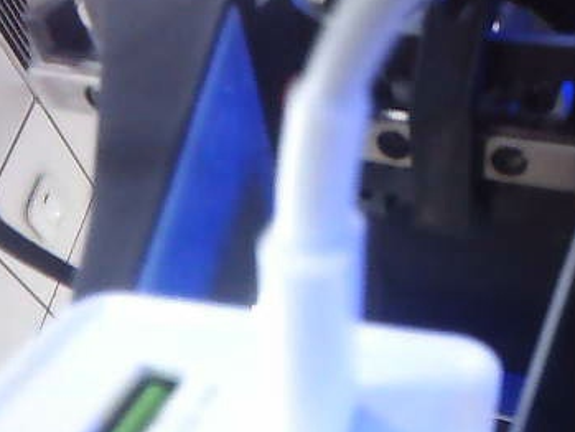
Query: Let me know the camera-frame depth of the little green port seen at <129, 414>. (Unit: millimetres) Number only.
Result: 74
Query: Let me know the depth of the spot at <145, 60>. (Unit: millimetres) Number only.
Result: 120
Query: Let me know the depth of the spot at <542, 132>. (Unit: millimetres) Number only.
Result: 127
